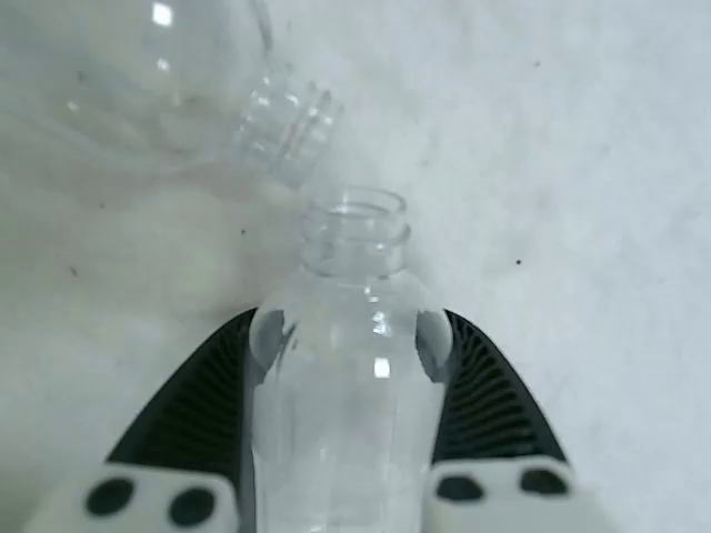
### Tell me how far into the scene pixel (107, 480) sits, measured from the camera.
7.5 cm

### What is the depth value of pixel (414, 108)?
11.5 cm

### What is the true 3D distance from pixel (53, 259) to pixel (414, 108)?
9.3 cm

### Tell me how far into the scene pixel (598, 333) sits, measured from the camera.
13.4 cm

